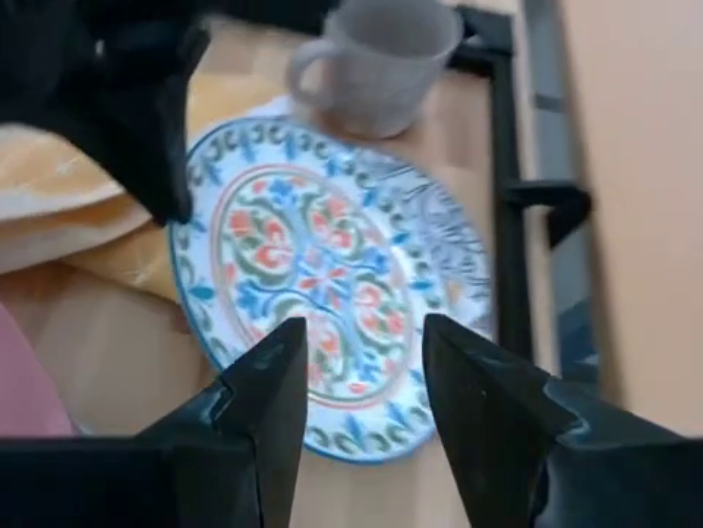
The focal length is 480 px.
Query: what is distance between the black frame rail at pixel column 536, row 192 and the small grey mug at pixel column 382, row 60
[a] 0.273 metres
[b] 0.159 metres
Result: b
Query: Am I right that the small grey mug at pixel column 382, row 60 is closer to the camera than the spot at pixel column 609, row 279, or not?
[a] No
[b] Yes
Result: b
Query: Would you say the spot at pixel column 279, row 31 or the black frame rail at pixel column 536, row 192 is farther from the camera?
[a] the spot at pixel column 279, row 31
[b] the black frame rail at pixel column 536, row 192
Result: a
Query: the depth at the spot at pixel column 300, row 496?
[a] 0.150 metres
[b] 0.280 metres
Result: b
